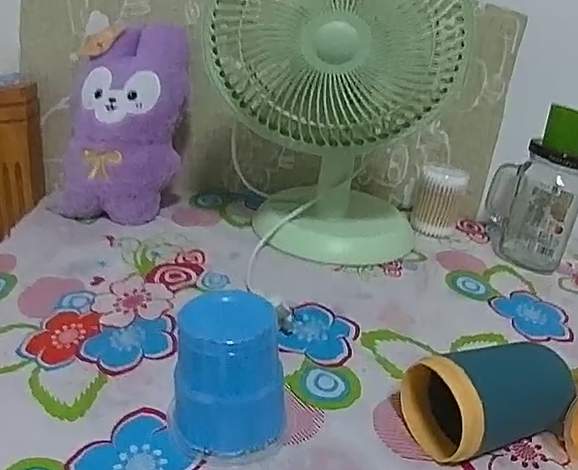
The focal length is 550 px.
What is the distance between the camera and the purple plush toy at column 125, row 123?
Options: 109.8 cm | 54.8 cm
54.8 cm
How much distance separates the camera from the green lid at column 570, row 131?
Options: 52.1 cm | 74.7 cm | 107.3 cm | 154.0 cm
52.1 cm
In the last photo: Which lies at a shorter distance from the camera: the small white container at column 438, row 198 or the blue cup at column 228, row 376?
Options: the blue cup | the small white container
the blue cup
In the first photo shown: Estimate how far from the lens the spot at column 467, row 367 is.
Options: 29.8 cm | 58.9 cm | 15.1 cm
29.8 cm
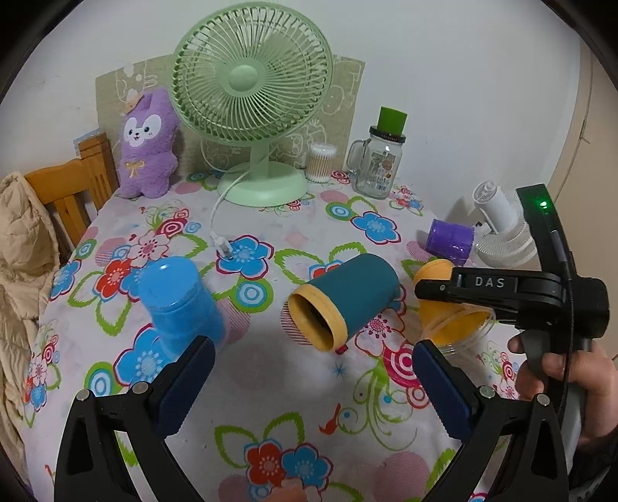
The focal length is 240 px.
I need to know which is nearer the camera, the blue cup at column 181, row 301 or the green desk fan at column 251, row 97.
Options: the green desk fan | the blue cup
the blue cup
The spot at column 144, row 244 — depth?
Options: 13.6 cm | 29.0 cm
29.0 cm
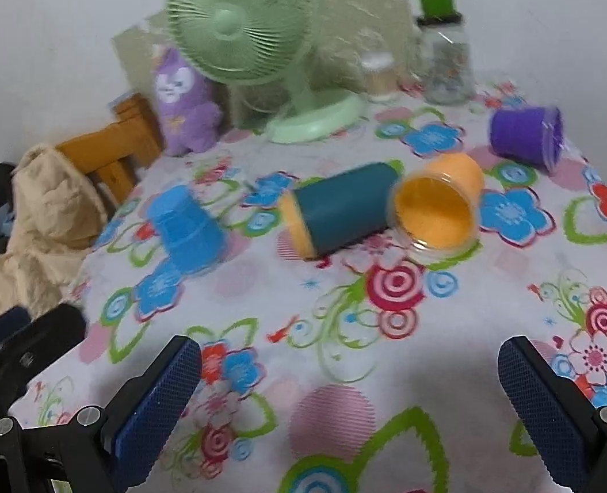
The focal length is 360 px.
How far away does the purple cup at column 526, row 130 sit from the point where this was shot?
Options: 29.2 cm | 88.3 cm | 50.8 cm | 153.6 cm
29.2 cm
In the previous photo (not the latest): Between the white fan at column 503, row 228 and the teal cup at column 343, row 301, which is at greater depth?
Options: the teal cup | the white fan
the white fan
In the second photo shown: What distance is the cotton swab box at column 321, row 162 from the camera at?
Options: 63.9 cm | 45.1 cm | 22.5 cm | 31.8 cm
45.1 cm
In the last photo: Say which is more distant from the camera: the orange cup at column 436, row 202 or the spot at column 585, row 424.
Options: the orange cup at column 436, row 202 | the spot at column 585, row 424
the orange cup at column 436, row 202
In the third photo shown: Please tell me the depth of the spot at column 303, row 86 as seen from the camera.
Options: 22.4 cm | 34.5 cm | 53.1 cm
53.1 cm
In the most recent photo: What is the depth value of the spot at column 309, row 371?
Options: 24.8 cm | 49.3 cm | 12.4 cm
24.8 cm
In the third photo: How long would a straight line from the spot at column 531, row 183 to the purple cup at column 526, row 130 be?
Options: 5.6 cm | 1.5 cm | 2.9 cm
5.6 cm
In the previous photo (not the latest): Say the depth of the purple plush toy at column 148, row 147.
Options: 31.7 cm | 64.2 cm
31.7 cm
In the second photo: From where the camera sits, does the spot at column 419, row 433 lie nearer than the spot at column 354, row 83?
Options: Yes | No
Yes
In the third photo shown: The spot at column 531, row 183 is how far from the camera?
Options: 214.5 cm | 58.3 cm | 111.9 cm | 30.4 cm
30.4 cm
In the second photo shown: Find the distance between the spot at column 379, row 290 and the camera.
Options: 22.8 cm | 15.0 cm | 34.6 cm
22.8 cm
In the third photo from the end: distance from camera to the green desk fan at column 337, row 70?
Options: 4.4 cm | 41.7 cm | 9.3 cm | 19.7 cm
41.7 cm
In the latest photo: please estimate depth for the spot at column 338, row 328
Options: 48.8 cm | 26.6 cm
26.6 cm
